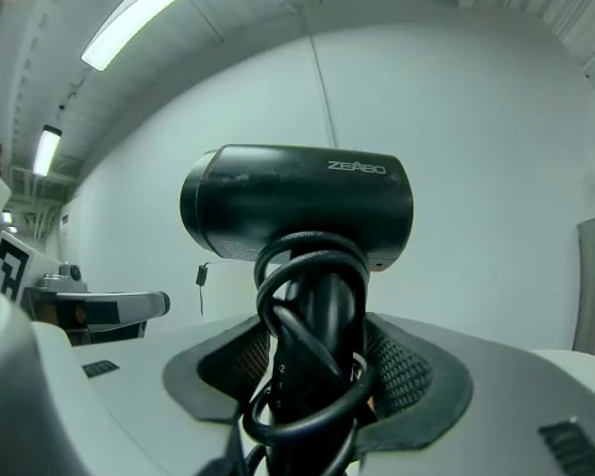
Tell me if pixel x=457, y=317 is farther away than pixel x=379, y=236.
Yes
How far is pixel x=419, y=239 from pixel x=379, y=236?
About 53.0 centimeters
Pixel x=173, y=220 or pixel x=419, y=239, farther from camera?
Pixel x=173, y=220
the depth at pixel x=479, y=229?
About 44.3 centimeters
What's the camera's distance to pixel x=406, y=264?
About 52.8 centimeters
